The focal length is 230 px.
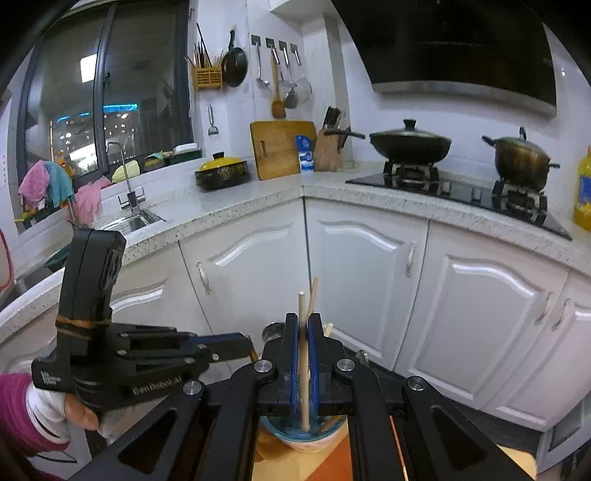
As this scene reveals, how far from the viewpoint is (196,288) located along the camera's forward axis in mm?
604

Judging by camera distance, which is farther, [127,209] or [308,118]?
[308,118]

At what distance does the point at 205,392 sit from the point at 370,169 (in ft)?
4.13

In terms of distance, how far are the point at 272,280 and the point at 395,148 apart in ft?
2.11

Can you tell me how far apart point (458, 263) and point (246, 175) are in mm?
898

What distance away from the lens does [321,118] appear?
3.409 ft

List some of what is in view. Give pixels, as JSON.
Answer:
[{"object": "single pale chopstick", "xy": [303, 355]}]

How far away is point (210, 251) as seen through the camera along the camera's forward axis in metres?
0.61

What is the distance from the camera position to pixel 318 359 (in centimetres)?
8.2

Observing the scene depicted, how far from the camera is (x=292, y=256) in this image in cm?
86.1

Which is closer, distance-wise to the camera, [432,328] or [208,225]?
[208,225]

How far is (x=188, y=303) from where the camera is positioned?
59.9 centimetres

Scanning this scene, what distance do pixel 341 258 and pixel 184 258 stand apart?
0.52 metres

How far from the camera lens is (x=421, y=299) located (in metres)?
0.62

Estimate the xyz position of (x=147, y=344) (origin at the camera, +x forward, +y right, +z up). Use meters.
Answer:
(0.155, -0.128, -0.070)

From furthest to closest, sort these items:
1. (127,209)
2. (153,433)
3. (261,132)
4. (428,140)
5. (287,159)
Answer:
(287,159) > (261,132) > (127,209) > (428,140) > (153,433)

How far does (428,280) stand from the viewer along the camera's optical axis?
579mm

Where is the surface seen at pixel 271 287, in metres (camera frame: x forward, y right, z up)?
(0.828, -0.093, -0.088)
